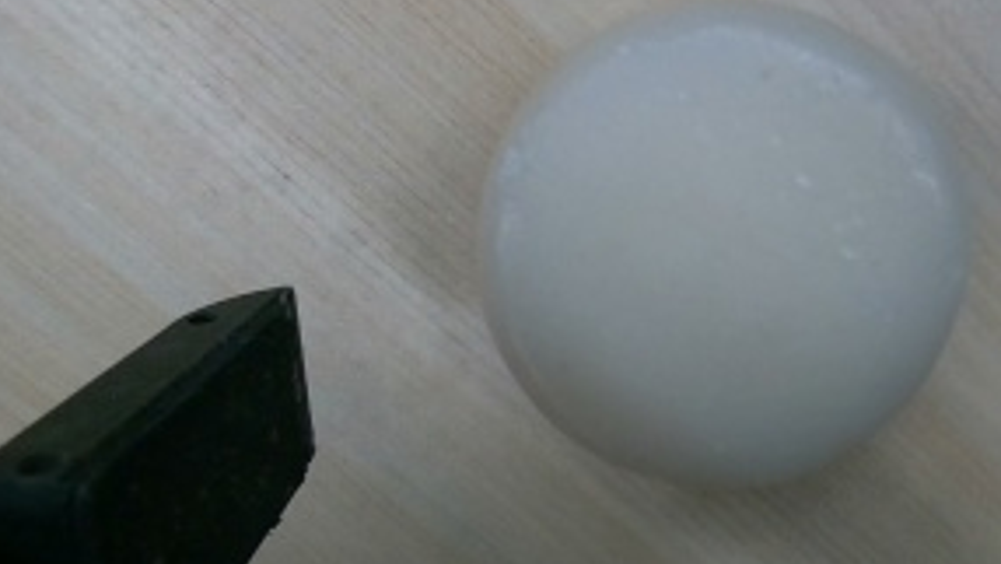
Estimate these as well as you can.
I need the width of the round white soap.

around 2.5 inches

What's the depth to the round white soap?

around 3.7 inches

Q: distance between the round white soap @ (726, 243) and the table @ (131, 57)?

around 4.2 inches

